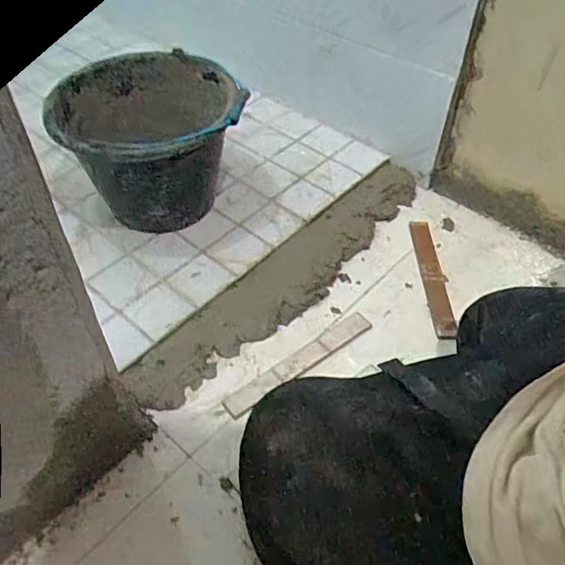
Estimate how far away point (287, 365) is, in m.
0.743
